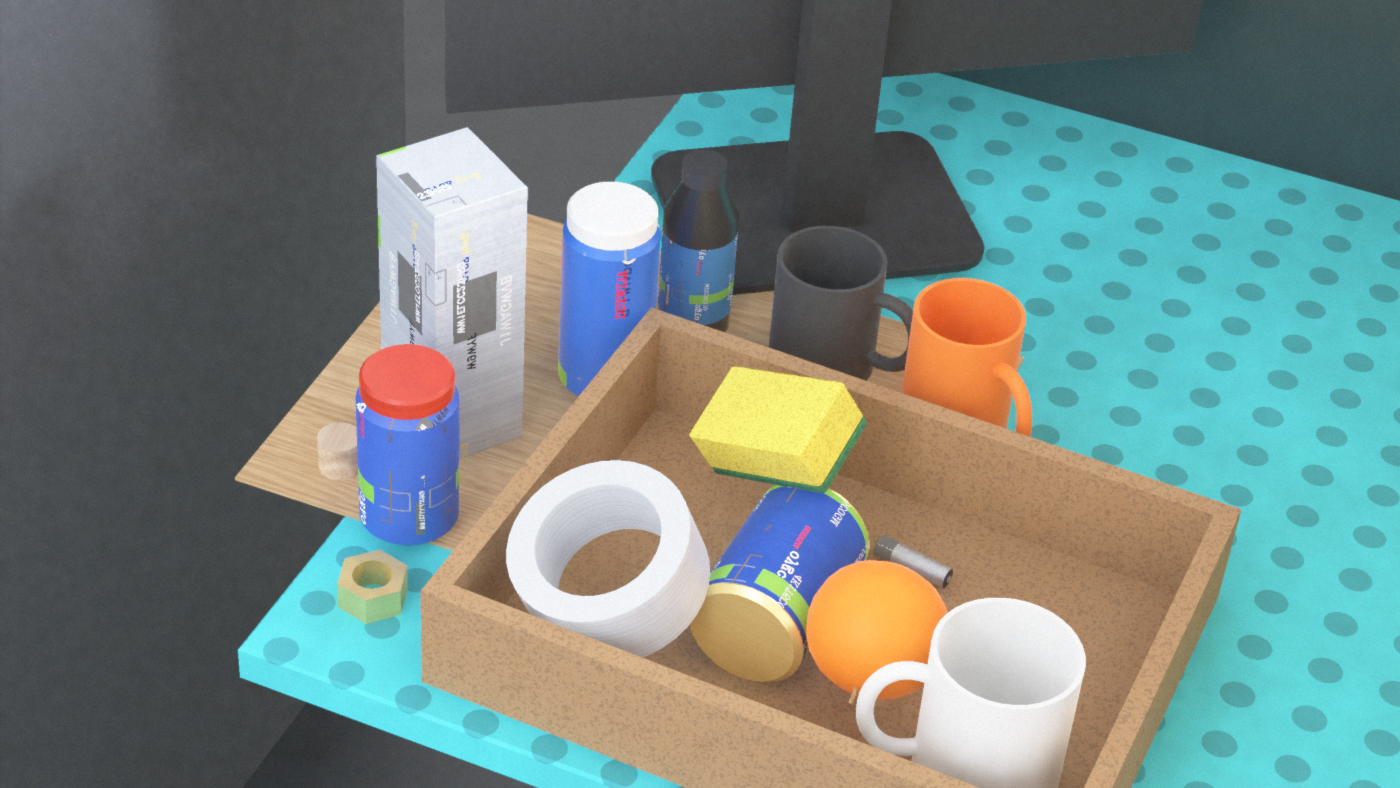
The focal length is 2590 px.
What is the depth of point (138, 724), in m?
2.21
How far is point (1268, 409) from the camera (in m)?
1.77
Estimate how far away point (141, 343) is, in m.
2.01
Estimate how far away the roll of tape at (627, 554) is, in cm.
150.6
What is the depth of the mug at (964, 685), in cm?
141.3
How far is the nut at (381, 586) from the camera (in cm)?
155.4
